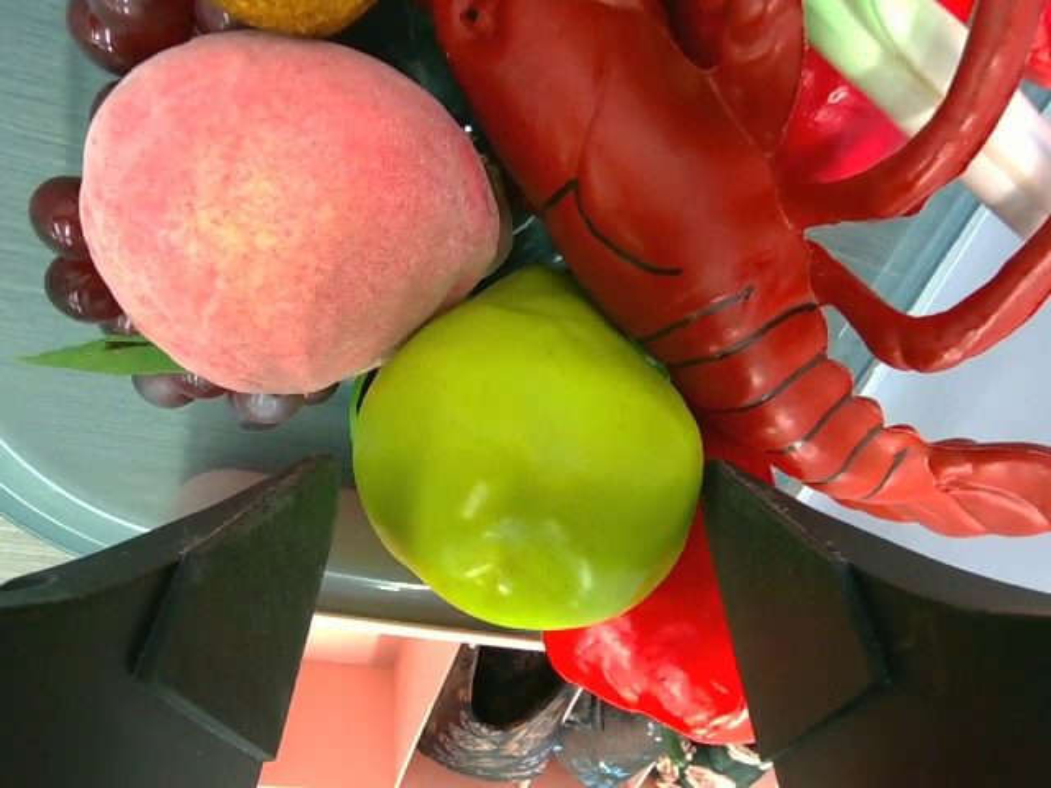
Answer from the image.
the green apple - width (centimetres): 7
the green apple distance from lens (centimetres): 11
